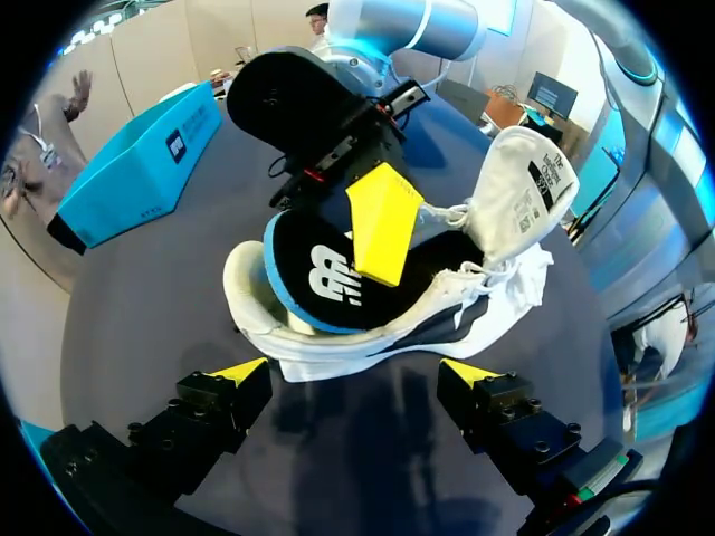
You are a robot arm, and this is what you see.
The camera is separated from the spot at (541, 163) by nine centimetres.
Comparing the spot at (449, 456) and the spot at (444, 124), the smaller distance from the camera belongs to the spot at (449, 456).
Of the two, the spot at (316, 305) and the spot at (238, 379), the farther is the spot at (316, 305).
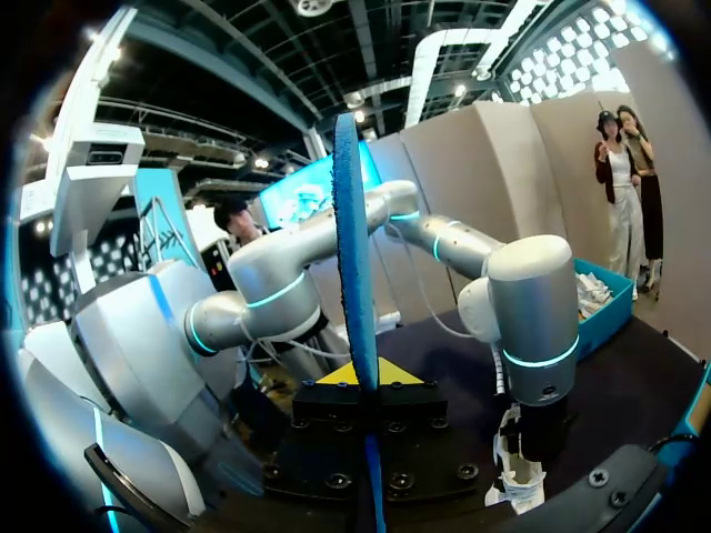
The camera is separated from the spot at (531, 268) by sixteen centimetres.
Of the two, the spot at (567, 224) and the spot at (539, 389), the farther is the spot at (567, 224).
